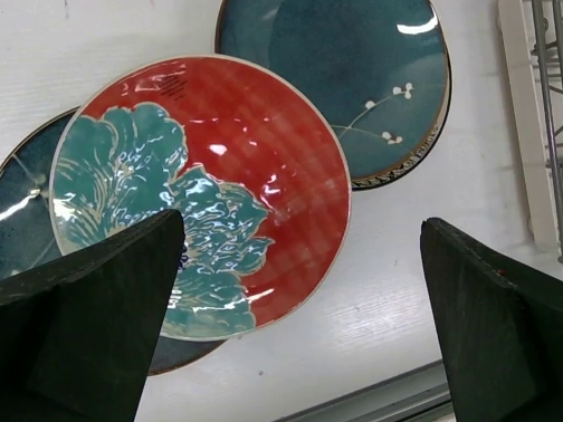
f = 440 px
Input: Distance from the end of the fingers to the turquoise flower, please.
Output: roughly 8.7 inches
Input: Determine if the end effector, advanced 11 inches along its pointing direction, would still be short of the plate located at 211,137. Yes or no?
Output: no
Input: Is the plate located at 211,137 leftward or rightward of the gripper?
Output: left
